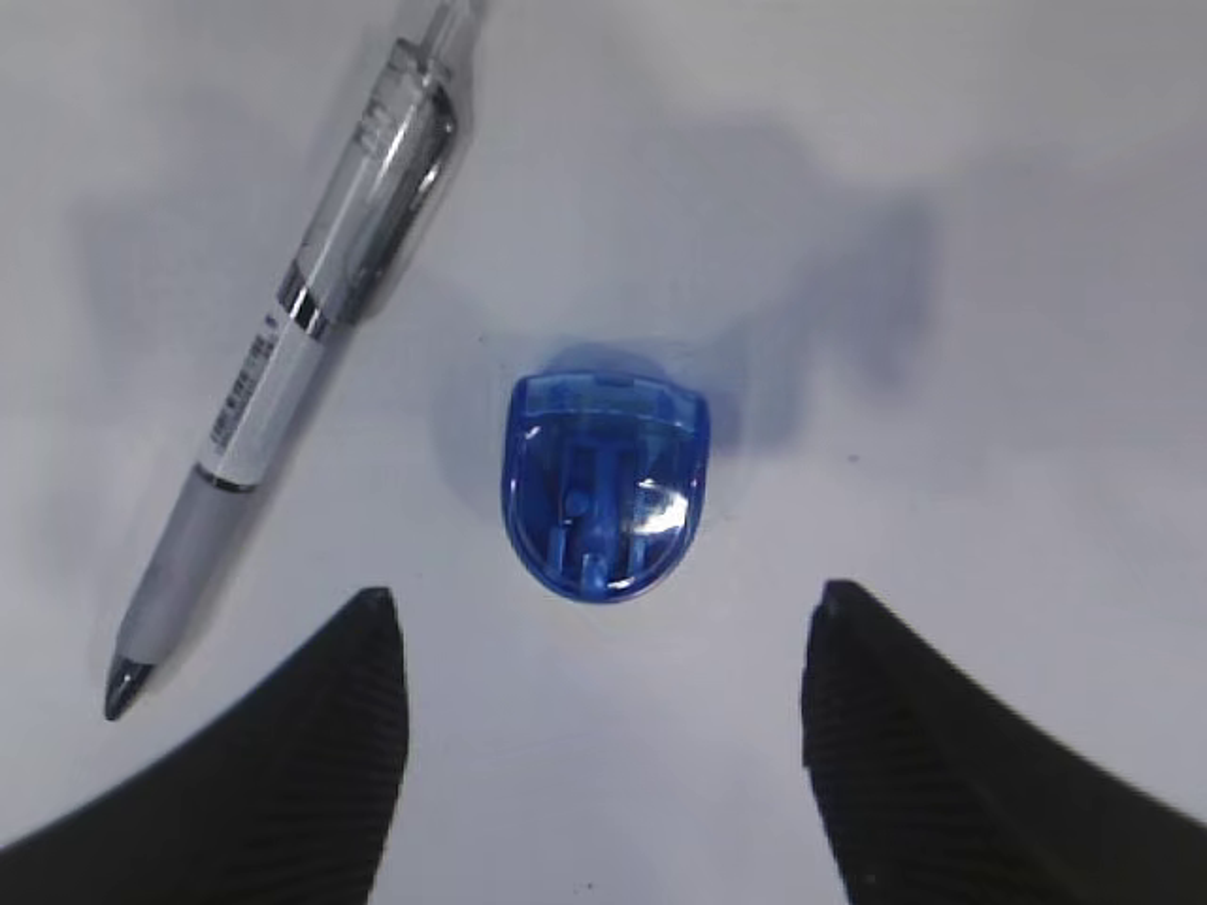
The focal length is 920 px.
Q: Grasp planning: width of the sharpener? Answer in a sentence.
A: Side to side, the width of the sharpener is about 3.6 cm.
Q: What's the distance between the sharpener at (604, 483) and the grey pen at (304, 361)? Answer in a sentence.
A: The distance from the sharpener to the grey pen is 5.8 cm.
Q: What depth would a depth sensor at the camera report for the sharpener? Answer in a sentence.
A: The estimated depth of the sharpener from the camera is 16.4 cm.
